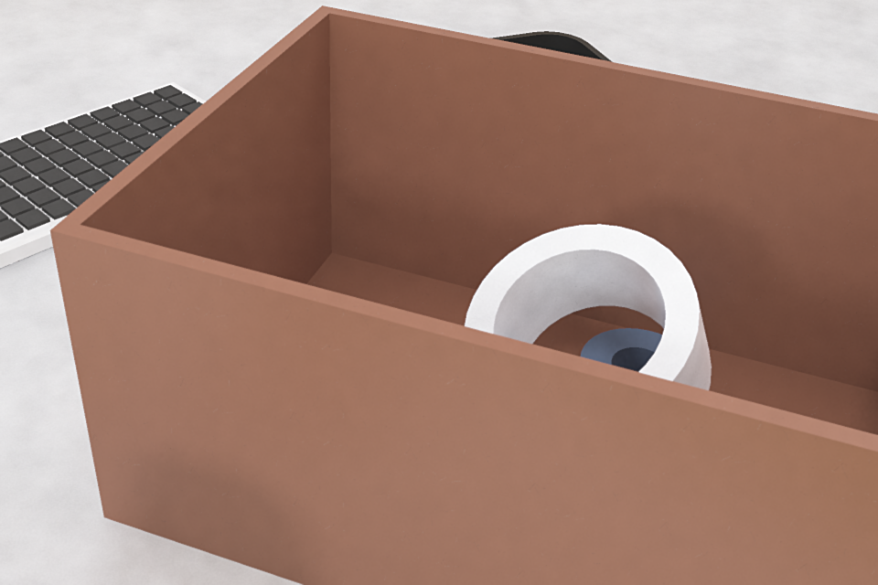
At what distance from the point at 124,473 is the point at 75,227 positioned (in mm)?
133

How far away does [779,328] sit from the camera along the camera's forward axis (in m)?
0.656

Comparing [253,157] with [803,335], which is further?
[803,335]

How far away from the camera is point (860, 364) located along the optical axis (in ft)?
2.133

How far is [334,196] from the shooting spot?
2.352 ft

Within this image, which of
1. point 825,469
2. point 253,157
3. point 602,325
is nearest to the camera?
point 825,469

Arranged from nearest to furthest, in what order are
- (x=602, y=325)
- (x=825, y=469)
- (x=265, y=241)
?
(x=825, y=469)
(x=265, y=241)
(x=602, y=325)

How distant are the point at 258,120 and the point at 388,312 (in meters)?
0.210

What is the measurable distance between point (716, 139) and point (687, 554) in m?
0.258

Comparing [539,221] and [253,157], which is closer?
[253,157]

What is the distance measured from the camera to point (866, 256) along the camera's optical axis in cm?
61.1

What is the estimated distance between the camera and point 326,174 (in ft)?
2.301

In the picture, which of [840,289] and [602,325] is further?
[602,325]

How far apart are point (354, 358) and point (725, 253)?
289 mm

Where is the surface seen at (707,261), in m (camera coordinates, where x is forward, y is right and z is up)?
(0.648, 0.155, 0.018)

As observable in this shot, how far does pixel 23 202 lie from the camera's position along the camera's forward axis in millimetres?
749

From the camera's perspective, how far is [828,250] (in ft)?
2.026

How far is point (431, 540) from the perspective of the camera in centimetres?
47.8

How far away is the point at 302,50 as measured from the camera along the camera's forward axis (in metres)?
0.622

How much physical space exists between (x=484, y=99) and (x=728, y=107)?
13.6 cm

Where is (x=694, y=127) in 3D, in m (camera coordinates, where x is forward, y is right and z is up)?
(0.605, 0.138, 0.089)

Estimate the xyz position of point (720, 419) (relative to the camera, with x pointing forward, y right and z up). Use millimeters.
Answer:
(389, 97, -44)

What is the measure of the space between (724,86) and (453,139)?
0.160 m
